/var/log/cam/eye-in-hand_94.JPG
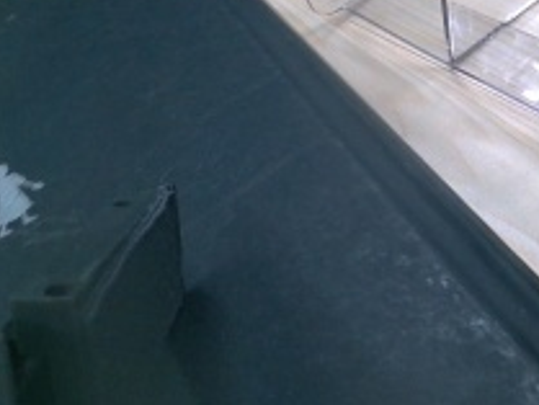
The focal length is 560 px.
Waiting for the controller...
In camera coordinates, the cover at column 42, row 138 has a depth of 17.0 centimeters.
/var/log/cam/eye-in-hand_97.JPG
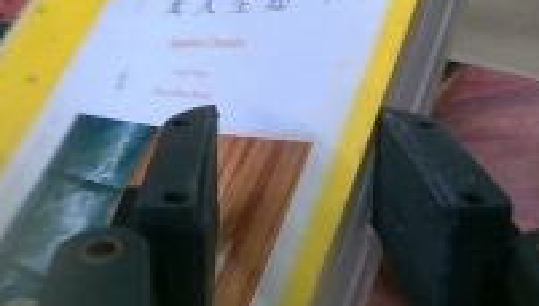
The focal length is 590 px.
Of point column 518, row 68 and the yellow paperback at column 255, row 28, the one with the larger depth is point column 518, row 68.
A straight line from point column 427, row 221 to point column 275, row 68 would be 6.4 centimeters long.
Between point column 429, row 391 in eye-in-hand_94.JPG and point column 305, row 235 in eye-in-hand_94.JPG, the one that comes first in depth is point column 429, row 391 in eye-in-hand_94.JPG.
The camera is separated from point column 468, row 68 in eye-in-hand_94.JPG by 26.1 centimeters.
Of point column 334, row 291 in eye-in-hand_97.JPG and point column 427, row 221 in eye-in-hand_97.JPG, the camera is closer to point column 427, row 221 in eye-in-hand_97.JPG.
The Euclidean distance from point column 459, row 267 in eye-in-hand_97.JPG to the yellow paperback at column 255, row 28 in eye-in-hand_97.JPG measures 8.4 centimeters.
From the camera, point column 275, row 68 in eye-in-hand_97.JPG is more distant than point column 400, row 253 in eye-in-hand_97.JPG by 4.4 centimeters.
